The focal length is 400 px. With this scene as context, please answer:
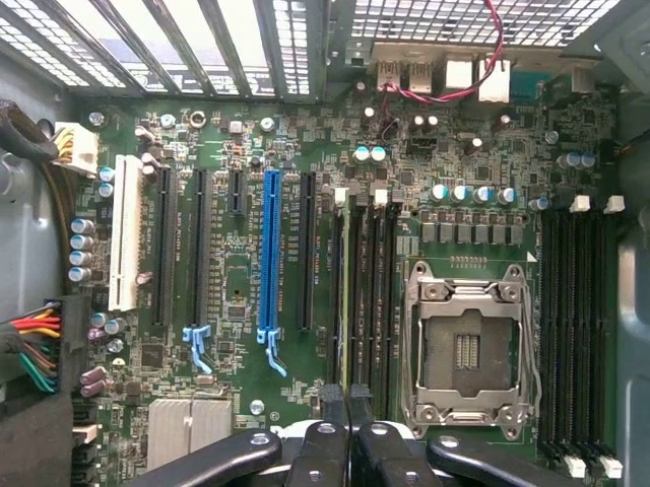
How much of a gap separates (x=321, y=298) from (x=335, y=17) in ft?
0.483

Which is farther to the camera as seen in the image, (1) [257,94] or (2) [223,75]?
(1) [257,94]

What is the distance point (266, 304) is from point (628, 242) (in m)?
0.219

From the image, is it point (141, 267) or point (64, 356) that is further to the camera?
point (141, 267)

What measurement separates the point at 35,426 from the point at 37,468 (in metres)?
0.020

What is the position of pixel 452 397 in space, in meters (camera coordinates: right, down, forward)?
(0.075, 0.087, 0.232)

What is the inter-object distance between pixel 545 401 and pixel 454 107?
18.4 cm

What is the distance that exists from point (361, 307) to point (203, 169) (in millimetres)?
122

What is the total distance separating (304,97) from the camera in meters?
0.232

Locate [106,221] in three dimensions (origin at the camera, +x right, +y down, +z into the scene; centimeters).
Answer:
(-12.9, -1.6, 23.4)

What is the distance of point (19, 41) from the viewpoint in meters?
0.178

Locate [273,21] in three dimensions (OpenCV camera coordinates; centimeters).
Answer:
(-2.0, -9.0, 15.7)

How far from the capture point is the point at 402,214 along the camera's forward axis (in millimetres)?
240

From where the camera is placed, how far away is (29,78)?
0.205 metres

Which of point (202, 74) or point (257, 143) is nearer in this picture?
point (202, 74)

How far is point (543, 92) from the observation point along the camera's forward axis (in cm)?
24.2

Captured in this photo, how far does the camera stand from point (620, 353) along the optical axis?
239 millimetres

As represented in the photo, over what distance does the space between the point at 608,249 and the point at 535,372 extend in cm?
8.9

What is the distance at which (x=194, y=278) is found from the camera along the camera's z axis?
23.1cm

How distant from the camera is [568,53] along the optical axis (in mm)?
211

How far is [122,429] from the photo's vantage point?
23.1cm
